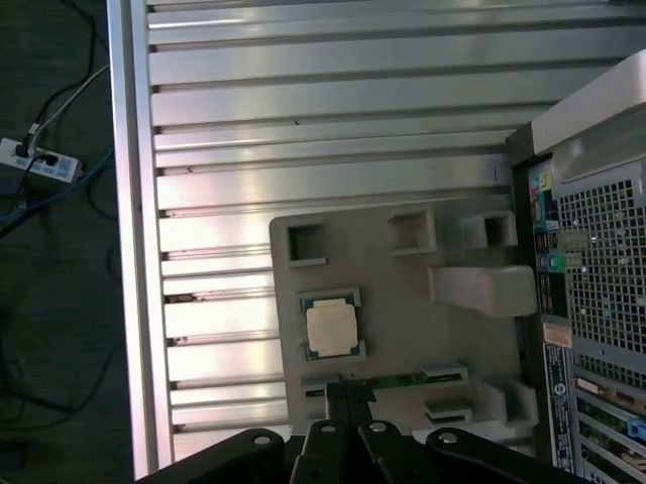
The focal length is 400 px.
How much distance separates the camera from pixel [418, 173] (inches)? 14.8 inches
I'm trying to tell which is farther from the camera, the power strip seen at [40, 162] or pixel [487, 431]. the power strip seen at [40, 162]
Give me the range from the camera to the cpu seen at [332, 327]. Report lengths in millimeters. 348 millimeters
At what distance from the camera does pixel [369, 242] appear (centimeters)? 36.6 centimeters
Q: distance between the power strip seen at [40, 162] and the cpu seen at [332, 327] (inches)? 46.7 inches
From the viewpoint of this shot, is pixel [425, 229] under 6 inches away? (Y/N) N
